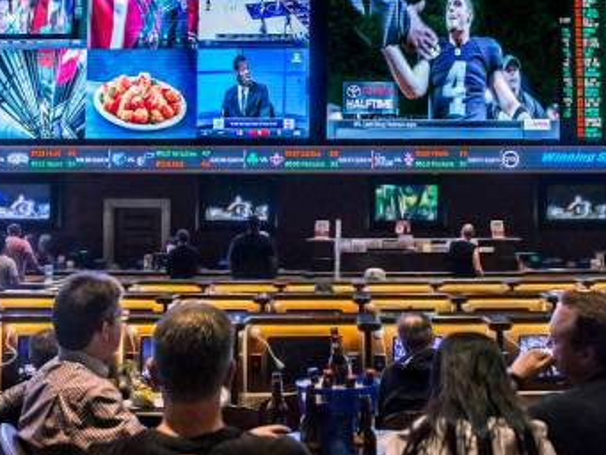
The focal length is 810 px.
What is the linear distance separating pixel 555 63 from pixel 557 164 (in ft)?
4.46

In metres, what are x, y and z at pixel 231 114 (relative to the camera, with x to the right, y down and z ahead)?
(-0.93, -1.49, 10.73)

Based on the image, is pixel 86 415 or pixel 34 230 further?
pixel 34 230

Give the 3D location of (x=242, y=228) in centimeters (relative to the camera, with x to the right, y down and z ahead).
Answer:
(-81, 0, 1132)

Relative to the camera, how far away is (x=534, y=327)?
192 inches

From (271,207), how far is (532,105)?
3.81 meters

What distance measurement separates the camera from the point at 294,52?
34.9ft

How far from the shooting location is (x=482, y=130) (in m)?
10.4

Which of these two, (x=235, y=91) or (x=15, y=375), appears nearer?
(x=15, y=375)

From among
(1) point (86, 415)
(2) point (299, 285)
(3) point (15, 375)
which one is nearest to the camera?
(1) point (86, 415)

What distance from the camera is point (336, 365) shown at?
3.80 m

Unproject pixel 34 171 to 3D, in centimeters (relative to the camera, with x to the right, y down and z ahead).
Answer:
(-353, -76, 1115)

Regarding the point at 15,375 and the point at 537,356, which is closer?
the point at 537,356

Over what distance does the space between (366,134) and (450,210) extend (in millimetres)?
1697

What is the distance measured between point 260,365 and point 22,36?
7.87 m

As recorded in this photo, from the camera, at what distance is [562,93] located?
10393mm

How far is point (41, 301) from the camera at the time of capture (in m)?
6.37

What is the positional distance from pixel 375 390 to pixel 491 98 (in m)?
7.51

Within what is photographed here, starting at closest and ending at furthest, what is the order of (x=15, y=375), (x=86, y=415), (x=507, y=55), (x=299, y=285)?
(x=86, y=415)
(x=15, y=375)
(x=299, y=285)
(x=507, y=55)

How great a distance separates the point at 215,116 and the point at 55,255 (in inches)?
117

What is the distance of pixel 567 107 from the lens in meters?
10.4

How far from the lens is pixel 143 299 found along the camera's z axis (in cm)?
629

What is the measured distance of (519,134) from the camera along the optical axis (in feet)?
34.0
